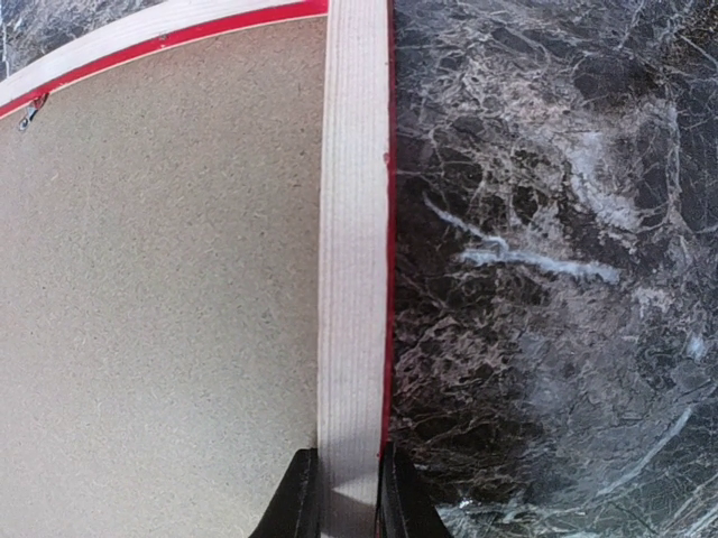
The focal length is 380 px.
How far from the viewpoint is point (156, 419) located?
0.113 meters

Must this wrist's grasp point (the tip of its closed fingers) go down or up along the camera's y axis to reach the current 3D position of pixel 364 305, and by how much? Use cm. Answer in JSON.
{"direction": "up", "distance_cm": 4.3}

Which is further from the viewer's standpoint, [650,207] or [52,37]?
[52,37]

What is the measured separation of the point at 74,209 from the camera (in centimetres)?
11.9

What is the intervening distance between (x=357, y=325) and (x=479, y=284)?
0.034 m

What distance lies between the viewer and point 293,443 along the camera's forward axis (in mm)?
105

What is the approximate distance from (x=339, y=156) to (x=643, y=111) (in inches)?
3.75

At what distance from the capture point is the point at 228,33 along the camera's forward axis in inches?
4.24

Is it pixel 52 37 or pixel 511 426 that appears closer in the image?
pixel 511 426

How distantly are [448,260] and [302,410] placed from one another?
0.058 metres

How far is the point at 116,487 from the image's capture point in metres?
0.118

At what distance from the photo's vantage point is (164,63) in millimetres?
113

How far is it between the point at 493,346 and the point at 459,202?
0.131 ft

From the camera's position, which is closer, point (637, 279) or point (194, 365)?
point (637, 279)

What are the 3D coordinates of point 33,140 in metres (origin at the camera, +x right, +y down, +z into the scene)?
(-0.142, -0.058, 0.126)

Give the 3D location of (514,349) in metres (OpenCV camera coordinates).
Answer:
(0.045, 0.022, 0.096)

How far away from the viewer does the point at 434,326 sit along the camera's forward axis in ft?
0.331

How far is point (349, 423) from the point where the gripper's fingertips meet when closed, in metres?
0.012

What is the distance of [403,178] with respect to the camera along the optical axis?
4.01 inches

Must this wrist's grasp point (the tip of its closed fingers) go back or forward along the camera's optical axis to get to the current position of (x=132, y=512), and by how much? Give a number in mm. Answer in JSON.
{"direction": "forward", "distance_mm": 24}

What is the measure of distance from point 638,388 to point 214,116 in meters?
0.154

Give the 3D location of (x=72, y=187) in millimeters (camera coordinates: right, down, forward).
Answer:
(-107, -32, 120)

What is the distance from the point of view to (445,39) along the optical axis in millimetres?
99

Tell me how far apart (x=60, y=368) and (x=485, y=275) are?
6.30 inches

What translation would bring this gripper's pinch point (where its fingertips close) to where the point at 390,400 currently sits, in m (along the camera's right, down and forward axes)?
(0.011, -0.016, 0.007)
